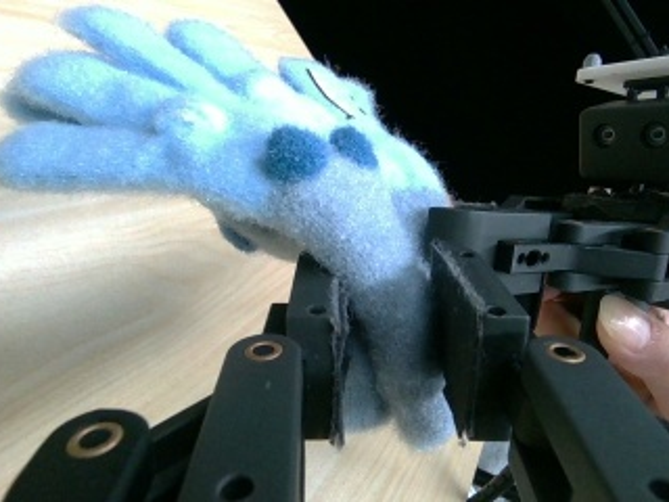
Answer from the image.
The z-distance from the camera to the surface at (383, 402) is 3.8 inches.
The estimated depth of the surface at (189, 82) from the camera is 3.6 inches.
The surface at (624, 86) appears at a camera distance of 7.5 inches.
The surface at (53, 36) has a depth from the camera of 9.9 inches.
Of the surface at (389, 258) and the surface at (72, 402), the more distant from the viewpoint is the surface at (72, 402).
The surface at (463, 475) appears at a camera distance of 13.6 inches.
